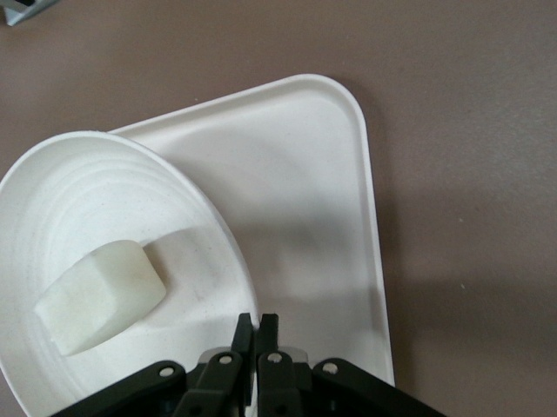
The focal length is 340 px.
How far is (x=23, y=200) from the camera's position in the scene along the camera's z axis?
0.605 ft

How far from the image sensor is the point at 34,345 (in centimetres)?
21.3

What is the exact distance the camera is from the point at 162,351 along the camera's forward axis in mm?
189

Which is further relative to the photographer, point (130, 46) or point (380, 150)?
point (130, 46)

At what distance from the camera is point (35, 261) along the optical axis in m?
0.20

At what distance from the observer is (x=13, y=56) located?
0.29 metres

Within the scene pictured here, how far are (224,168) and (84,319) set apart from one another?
4.24 inches

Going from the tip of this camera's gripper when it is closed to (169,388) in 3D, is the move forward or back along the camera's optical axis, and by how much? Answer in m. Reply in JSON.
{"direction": "back", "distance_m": 0.060}

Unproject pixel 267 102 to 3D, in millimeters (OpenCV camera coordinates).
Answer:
(-7, -60, 189)

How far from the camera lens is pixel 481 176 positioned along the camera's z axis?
151 mm

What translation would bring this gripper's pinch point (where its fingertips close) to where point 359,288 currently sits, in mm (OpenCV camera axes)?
(51, -19, 11)

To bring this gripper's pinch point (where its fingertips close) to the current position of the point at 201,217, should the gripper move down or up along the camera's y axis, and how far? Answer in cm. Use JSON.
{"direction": "up", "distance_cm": 5.6}

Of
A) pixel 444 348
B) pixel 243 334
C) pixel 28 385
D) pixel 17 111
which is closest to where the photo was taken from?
pixel 243 334

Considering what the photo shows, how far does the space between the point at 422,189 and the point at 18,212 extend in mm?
218

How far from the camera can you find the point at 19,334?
210 mm

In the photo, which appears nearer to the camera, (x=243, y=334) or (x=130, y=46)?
(x=243, y=334)

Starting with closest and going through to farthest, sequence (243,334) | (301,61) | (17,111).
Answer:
(243,334), (301,61), (17,111)

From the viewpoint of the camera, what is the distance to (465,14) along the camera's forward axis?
150mm

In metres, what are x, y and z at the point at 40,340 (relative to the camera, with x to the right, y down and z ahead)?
(-0.154, 0.084, 0.214)

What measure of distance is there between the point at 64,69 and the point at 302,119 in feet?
0.69

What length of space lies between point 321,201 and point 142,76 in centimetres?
15.7

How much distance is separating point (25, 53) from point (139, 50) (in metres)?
0.13

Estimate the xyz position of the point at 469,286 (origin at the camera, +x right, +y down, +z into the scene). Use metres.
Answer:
(0.088, 0.036, 0.156)

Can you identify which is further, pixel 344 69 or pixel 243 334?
pixel 344 69

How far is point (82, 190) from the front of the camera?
184 millimetres

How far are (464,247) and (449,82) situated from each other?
0.08m

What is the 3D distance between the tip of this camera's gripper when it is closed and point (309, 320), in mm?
35
